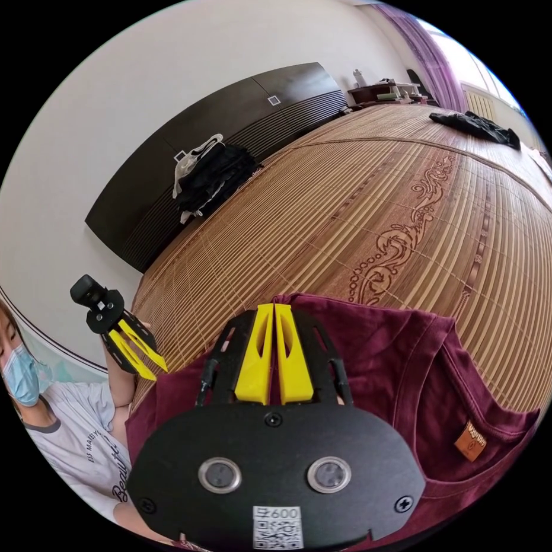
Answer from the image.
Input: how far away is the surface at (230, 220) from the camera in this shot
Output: 54.2 centimetres.
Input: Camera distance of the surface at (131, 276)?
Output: 104.0 centimetres.
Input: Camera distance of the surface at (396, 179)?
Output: 24.9 centimetres.
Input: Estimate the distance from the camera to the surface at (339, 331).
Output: 17.2 centimetres.
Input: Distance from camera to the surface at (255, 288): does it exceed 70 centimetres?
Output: No.
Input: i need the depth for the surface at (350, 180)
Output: 32.3 centimetres.
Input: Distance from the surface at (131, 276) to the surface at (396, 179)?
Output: 161.7 centimetres.
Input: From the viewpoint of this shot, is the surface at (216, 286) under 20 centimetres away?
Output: No.
